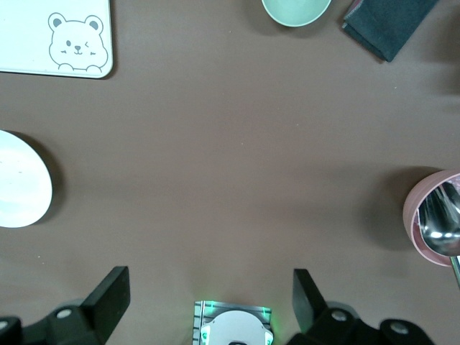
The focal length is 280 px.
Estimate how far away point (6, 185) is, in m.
0.62
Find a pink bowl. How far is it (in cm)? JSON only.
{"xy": [430, 182], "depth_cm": 50.6}
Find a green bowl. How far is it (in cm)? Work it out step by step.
Position in the image: (292, 14)
Opposite edges: (268, 13), (323, 13)
Span in pixels = 323 - 268 = 55 px
Real span ≈ 9.1 cm
Distance = focal length · real span / span in pixels = 280 · 9.1 / 55 = 46.3 cm
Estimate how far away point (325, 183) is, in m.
0.59
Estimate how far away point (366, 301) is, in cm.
66.8
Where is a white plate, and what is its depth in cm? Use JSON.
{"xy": [26, 190], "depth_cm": 61.8}
